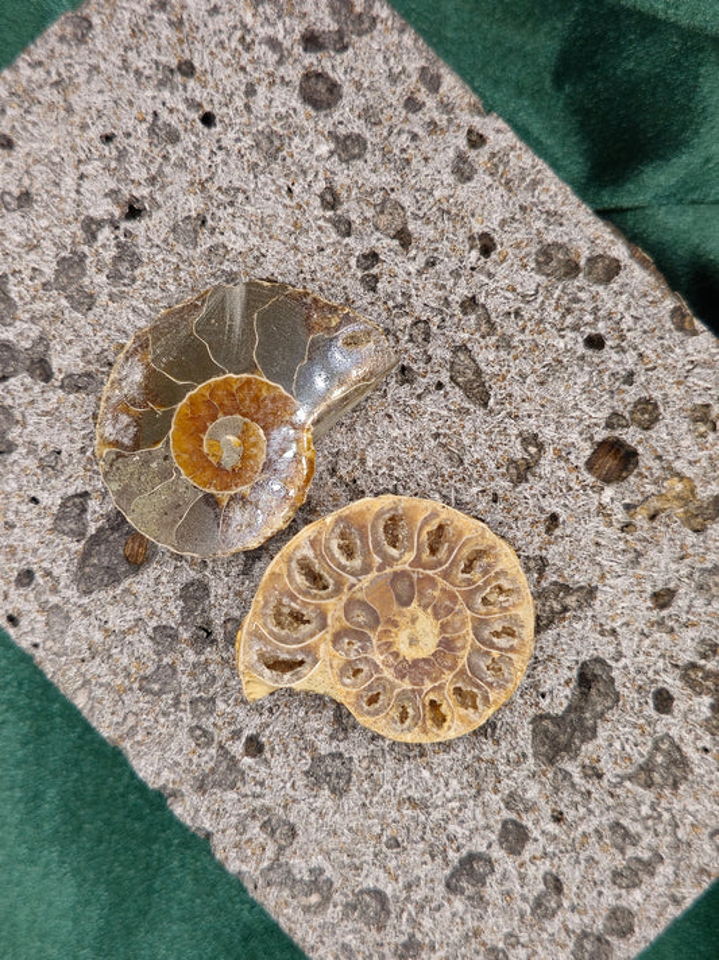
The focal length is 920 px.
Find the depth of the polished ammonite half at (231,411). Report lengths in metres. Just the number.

0.129

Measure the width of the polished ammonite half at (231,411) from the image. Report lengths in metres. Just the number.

0.042

